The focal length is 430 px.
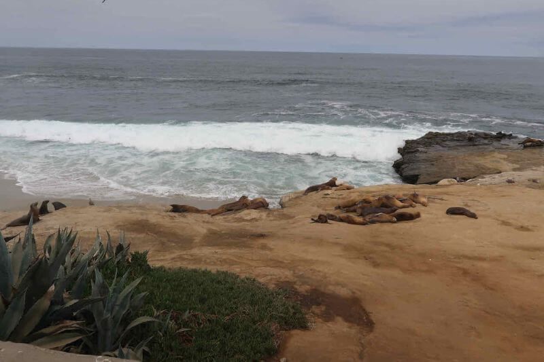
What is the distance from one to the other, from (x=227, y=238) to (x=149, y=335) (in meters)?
4.39

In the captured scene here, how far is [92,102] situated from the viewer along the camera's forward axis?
3148cm

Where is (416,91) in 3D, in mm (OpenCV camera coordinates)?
(14217, -8831, 41844)

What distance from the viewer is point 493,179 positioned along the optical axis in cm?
1365

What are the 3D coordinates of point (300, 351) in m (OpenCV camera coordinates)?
(0.27, 1.62, 4.03)

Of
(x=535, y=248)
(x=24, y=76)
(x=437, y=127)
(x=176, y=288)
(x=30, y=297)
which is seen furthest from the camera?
(x=24, y=76)

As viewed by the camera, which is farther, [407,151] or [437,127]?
[437,127]

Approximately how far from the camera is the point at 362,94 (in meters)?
38.8

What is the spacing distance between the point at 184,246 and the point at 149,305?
3.47m

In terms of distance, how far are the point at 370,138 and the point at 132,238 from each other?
1513 cm

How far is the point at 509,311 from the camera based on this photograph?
522 centimetres

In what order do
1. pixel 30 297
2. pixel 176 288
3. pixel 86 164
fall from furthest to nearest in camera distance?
1. pixel 86 164
2. pixel 176 288
3. pixel 30 297

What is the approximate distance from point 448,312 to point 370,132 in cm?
1803

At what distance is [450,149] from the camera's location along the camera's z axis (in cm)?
1819

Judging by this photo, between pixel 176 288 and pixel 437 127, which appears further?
pixel 437 127

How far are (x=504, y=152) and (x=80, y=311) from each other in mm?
17610

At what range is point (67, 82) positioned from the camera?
43.6m

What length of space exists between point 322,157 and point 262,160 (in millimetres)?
2826

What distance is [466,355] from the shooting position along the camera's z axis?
419 centimetres

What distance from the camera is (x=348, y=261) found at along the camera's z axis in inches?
269

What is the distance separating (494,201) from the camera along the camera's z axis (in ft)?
35.1

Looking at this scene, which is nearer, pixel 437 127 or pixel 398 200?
pixel 398 200

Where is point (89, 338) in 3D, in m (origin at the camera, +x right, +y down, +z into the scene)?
(-1.40, 1.21, 3.27)
